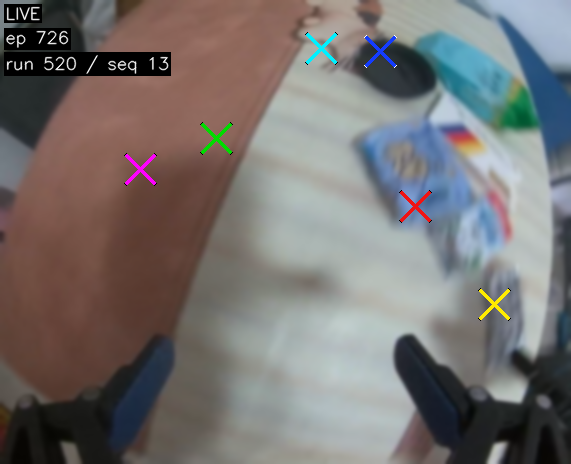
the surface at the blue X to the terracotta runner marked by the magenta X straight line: 0.301 meters
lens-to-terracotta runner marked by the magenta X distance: 0.207 meters
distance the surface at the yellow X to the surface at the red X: 0.142 meters
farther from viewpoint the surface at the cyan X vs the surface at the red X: The surface at the cyan X
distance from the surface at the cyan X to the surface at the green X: 0.169 meters
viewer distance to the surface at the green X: 0.219 meters
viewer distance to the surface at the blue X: 0.267 meters
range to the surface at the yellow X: 0.212 meters
